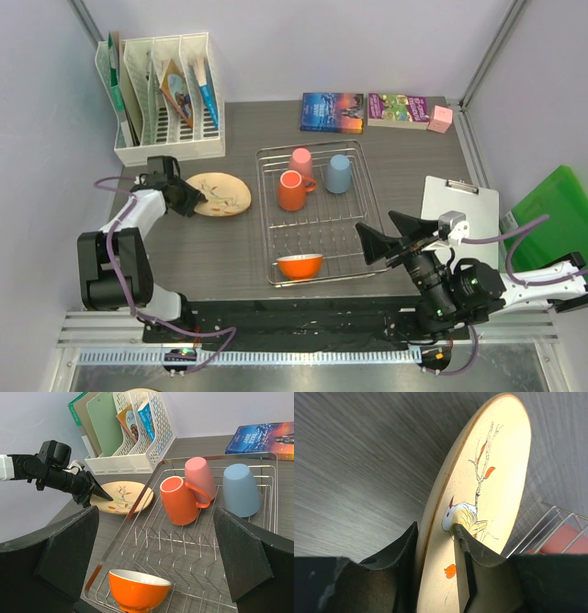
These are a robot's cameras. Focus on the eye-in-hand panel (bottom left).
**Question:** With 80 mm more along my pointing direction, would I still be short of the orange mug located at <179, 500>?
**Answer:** Yep

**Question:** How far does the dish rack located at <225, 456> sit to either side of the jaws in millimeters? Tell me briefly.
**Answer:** It's 177 mm right.

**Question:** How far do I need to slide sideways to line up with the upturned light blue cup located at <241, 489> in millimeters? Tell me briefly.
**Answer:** Estimate: 169 mm right.

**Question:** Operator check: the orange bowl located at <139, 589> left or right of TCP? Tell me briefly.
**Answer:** left

